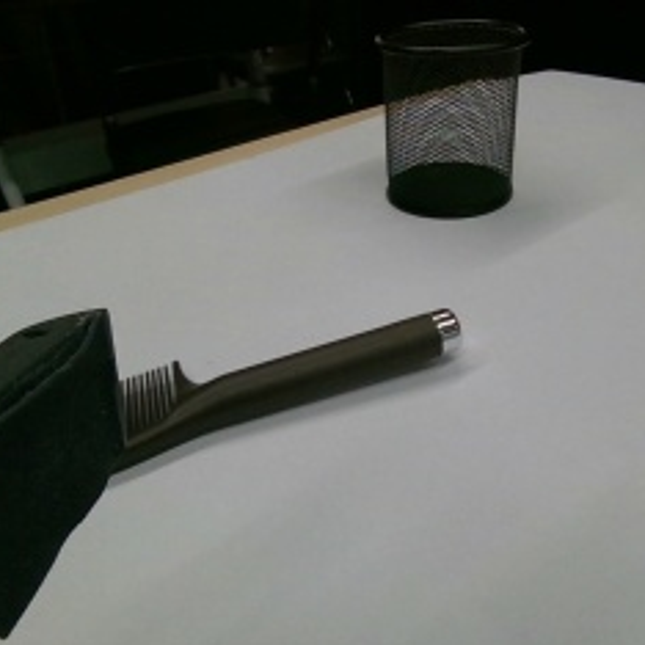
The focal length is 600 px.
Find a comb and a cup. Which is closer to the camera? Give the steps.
Comb: at (312, 373), depth: about 23.4 cm
Cup: at (450, 117), depth: about 33.8 cm
Depths: 23.4 < 33.8
Closer: comb
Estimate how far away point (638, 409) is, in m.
0.227
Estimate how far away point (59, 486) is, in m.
0.074
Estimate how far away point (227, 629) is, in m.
0.163
